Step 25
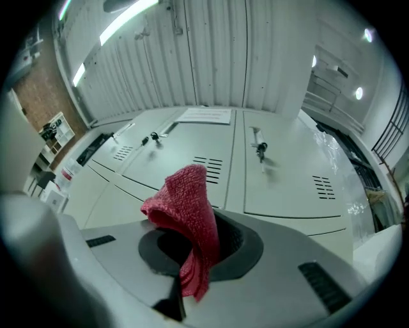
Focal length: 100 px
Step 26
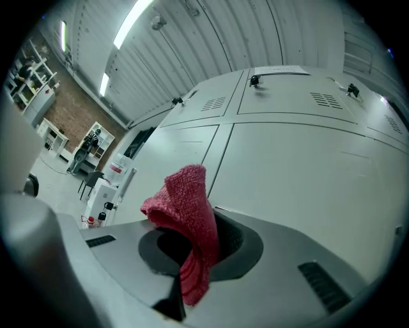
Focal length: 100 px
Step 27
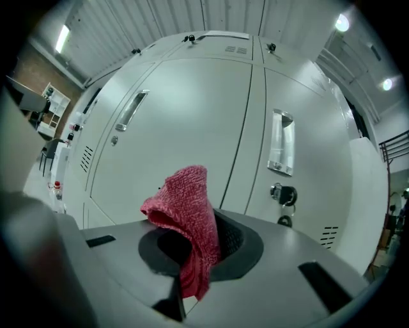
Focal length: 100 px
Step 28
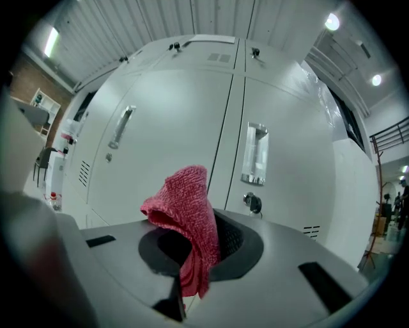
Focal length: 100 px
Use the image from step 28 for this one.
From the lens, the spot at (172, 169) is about 6.0 in away.
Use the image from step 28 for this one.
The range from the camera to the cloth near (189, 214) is 2.1 in.
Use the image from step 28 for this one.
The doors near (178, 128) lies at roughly 6.6 in from the camera.
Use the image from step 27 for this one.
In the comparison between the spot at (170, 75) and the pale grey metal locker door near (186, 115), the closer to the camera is the pale grey metal locker door near (186, 115).
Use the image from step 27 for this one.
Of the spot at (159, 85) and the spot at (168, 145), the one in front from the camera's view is the spot at (168, 145).
